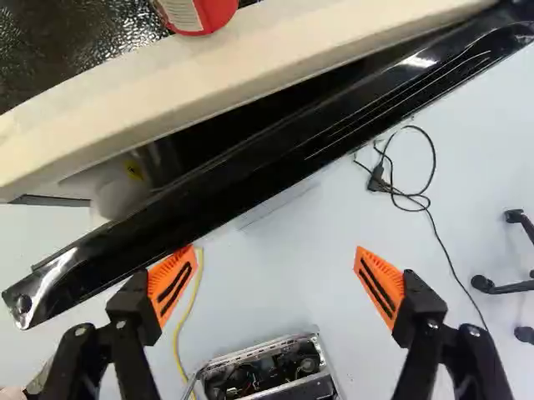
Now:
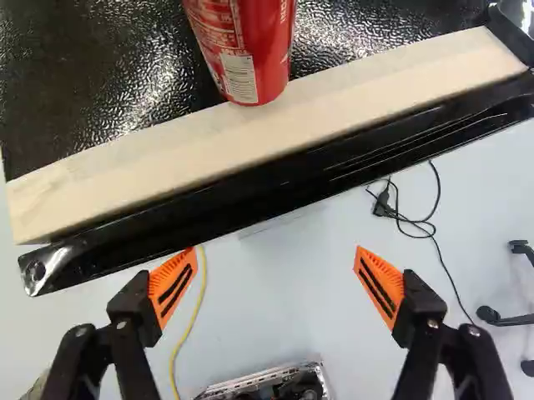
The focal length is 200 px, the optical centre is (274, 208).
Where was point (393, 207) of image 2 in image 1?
[387, 181]
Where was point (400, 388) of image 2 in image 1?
on the gripper
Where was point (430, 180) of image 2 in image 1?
[424, 149]
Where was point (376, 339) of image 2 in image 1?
[371, 310]
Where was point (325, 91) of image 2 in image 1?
[281, 17]
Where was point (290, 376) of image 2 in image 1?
[288, 346]
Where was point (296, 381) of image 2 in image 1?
[294, 351]
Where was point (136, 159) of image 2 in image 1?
[80, 103]
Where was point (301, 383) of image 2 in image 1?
[299, 353]
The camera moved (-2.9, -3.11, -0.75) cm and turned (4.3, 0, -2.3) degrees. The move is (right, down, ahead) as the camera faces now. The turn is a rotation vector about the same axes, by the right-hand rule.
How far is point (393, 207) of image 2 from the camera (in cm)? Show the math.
In image 1: (387, 181)
Lens distortion: small
With the camera's turn undone = (387, 181) rotated by (-4.3, 0, 2.3) degrees = (387, 201)
Disparity in x = 387 - 393 = -6 px, too small to triangulate
Depth ≈ 95.8 cm
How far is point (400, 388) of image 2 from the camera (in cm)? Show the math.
In image 1: it moves with the camera, so can't triangulate
Depth ≈ 7.8 cm
